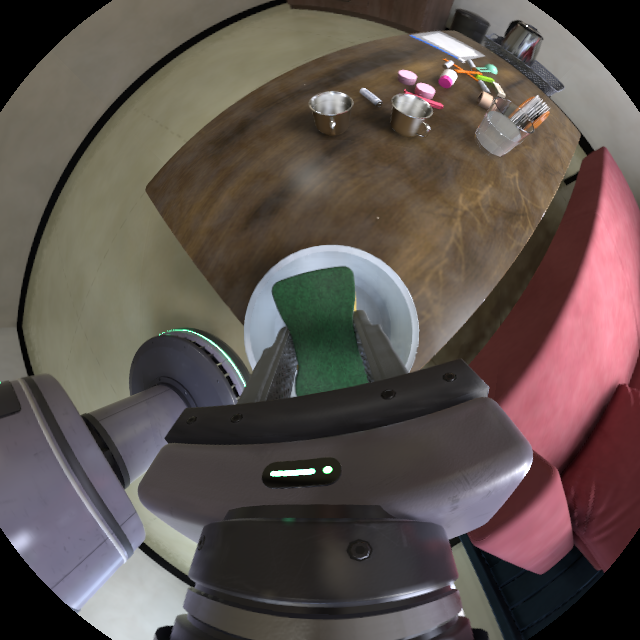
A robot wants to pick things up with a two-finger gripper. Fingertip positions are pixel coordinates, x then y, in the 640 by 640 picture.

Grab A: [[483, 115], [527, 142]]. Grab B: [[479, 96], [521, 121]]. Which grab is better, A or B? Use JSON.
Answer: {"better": "A", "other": "slips"}

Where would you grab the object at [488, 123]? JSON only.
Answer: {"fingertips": [[483, 106], [526, 144]]}

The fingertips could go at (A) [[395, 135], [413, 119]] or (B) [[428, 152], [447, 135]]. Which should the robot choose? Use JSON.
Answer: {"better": "A", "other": "misses"}

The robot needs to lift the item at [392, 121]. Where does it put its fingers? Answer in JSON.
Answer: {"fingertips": [[381, 117], [432, 140]]}

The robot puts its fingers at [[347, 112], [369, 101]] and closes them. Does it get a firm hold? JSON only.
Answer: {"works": false, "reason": "finger_hits_object"}

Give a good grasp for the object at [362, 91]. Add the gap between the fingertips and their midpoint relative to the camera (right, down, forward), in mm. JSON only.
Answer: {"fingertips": [[360, 107], [382, 95]], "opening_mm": 62, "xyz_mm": [89, -373, 257]}

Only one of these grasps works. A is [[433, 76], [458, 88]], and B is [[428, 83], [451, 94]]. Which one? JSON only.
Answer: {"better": "A", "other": "misses"}

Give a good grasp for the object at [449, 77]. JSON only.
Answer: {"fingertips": [[435, 76], [457, 87]]}

